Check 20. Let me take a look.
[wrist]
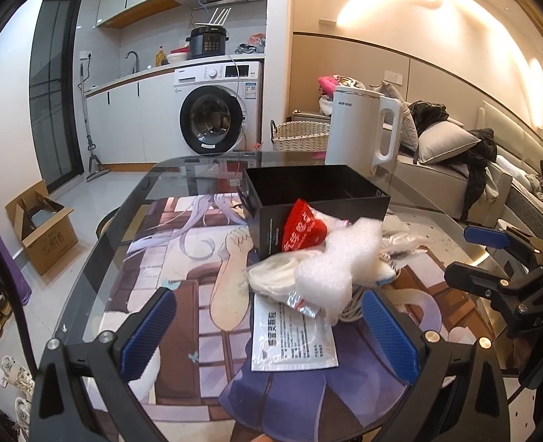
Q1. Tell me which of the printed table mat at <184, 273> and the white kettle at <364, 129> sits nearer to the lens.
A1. the printed table mat

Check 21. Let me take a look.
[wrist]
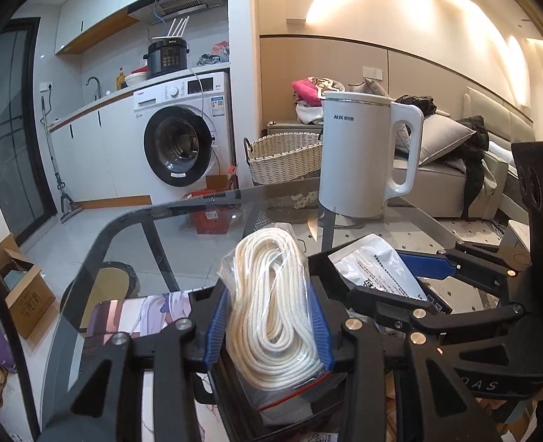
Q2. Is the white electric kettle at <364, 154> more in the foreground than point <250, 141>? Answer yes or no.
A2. yes

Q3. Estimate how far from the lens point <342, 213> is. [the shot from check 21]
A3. 408 millimeters

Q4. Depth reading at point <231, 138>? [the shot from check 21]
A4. 1197 millimeters

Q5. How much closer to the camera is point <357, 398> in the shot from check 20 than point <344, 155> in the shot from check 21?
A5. 234 millimeters

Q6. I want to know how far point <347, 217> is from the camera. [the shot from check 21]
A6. 405 millimeters

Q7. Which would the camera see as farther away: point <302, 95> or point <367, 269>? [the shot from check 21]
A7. point <302, 95>

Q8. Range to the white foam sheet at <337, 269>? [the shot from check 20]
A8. 130 millimeters

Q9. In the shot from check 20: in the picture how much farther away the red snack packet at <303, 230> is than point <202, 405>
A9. 103 millimeters

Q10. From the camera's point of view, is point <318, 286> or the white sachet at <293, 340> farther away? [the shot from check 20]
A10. the white sachet at <293, 340>

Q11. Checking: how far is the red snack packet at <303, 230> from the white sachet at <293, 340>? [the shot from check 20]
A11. 108 millimeters

